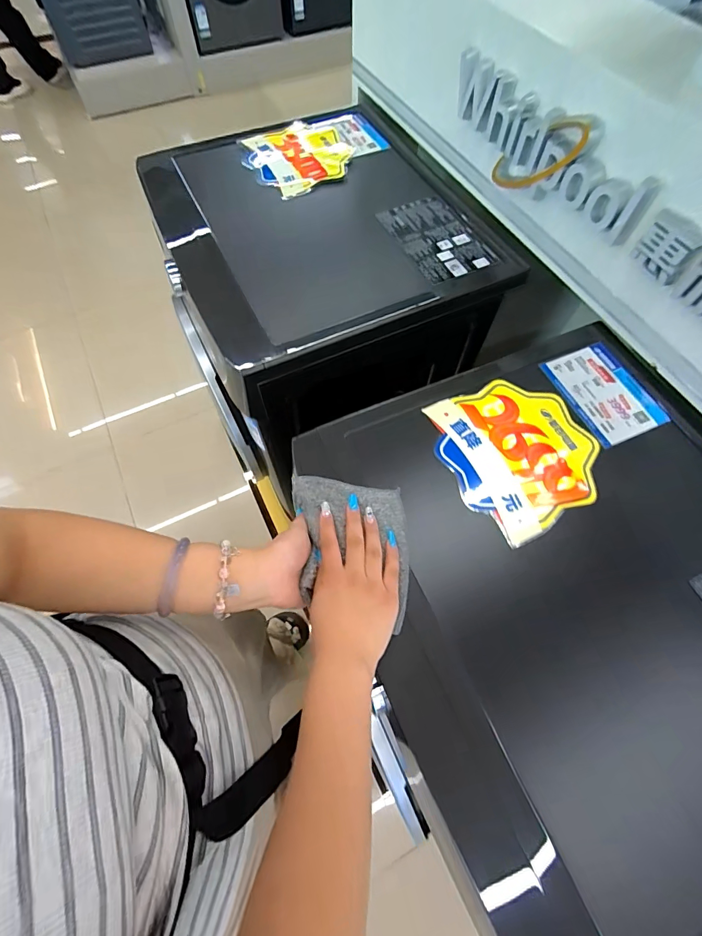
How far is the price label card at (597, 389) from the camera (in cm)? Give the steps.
Edge pixels: (540, 366), (670, 421)
Actual size ≈ 19.4 cm
Size in the image = √((670 − 540)² + (421 − 366)²) = 141 px
Focal length ≈ 400 px
Distance = focal length × actual size / size in the image = 400 × 19.4 / 141 = 55.0 cm
